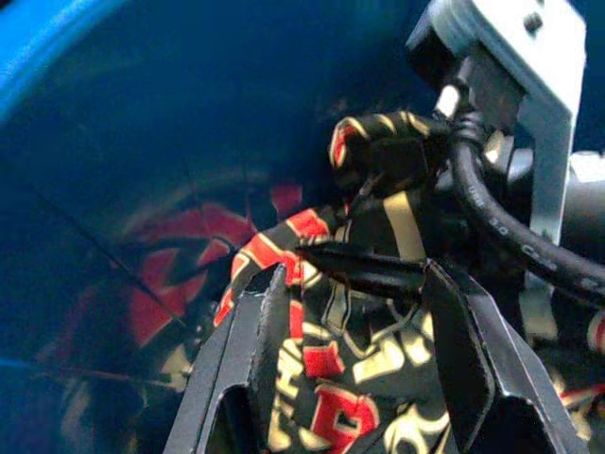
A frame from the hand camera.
Input: Please tell me the depth of point 16,90 as seen from the camera.
Output: The camera sees point 16,90 at a depth of 9.1 cm.
Input: Measure the straight-line distance from point 108,15 to point 16,90.
Output: Point 16,90 lies at a distance from point 108,15 of about 3.1 cm.
Input: Tell me how far it is between point 503,250 and point 250,384.
Output: As the crow flies, point 503,250 to point 250,384 is 6.8 cm.
Input: Estimate depth: point 250,384.
Output: The camera sees point 250,384 at a depth of 6.9 cm.
Input: How far into the scene is point 503,250, counting from the camera?
Output: In this image, the depth of point 503,250 is roughly 9.5 cm.
Input: Measure the straight-line distance from point 511,79 to point 548,277.
Output: Between point 511,79 and point 548,277, the distance is 5.0 cm.
